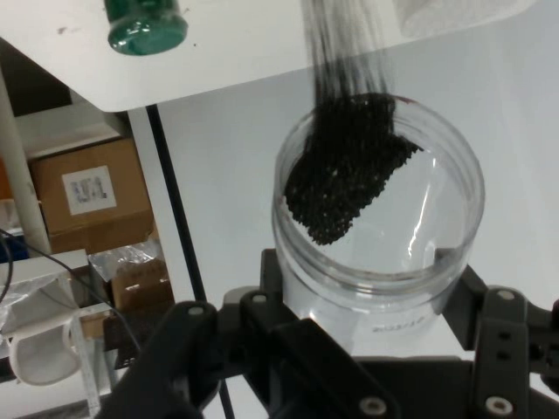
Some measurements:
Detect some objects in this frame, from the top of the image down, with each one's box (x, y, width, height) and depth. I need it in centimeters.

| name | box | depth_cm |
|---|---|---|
| green glass bottle | [105, 0, 83, 56] | 23.4 |
| brown cardboard box | [31, 139, 122, 114] | 117.3 |
| clear plastic bag | [88, 240, 76, 42] | 134.4 |
| brown cardboard box | [111, 259, 63, 53] | 160.6 |
| brown cardboard box | [80, 311, 30, 28] | 200.7 |

